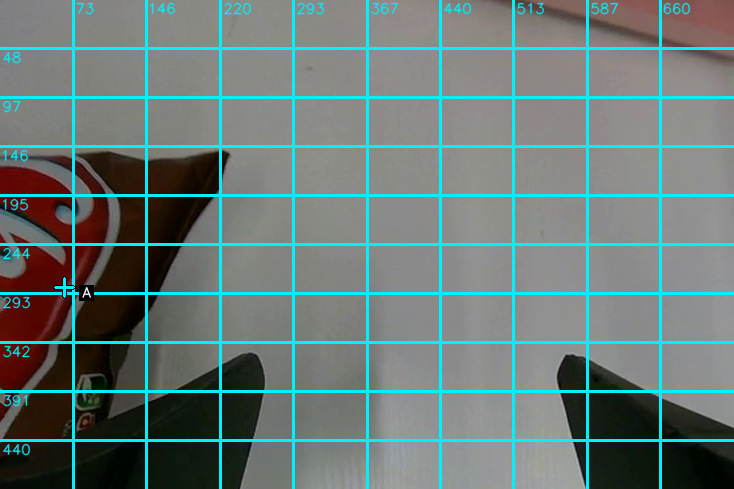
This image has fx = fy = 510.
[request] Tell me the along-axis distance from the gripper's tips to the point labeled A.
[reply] 36 millimetres
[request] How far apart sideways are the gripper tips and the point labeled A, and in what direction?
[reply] Left 123 millimetres
